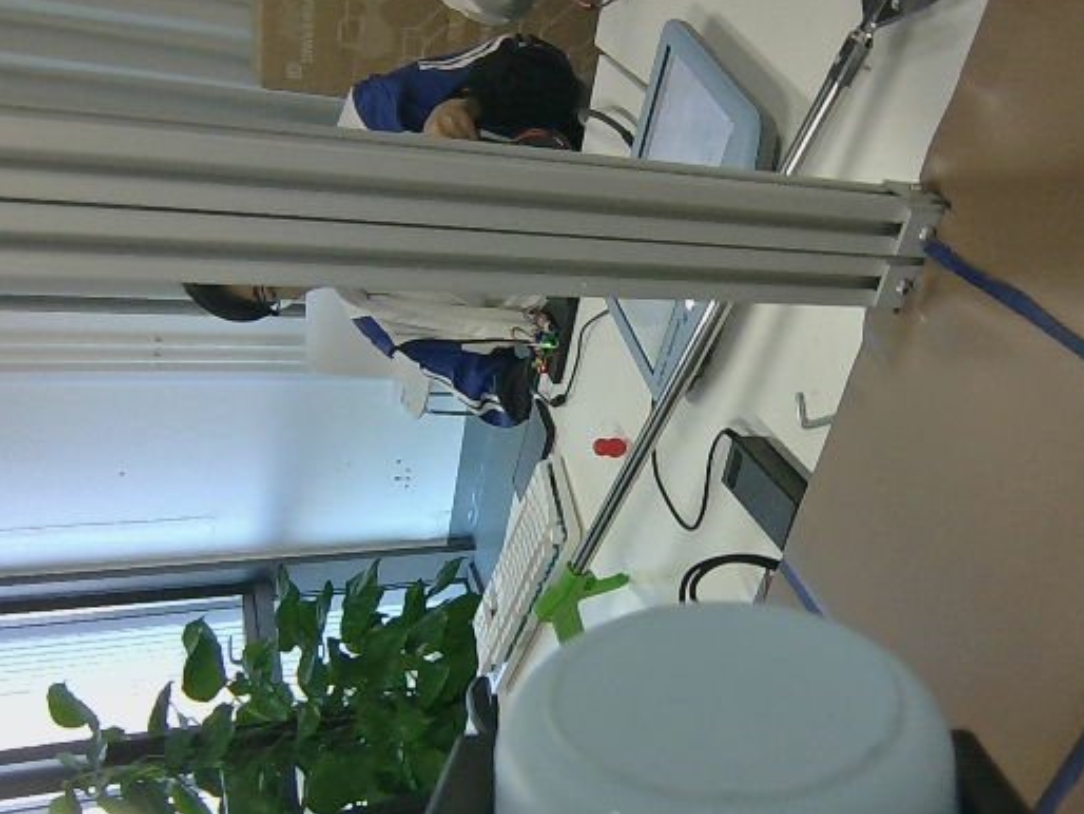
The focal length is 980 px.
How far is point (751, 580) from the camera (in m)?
0.809
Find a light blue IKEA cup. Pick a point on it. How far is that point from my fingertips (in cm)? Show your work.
Where the fingertips would meet: pixel (713, 779), depth ≈ 16.0 cm
Light blue IKEA cup: pixel (713, 768), depth ≈ 11.1 cm
Ahead = object depth - fingertip depth = 11.1 - 16.0 = -4.9 cm
Right of the fingertips ≈ -0.4 cm
Down from the fingertips ≈ -1.9 cm
Total distance = √(ahead² + right² + down²) = √((-4.9)² + (-0.4)² + (-1.9)²) = 5.3 cm
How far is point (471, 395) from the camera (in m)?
1.712
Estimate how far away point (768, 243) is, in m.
0.485
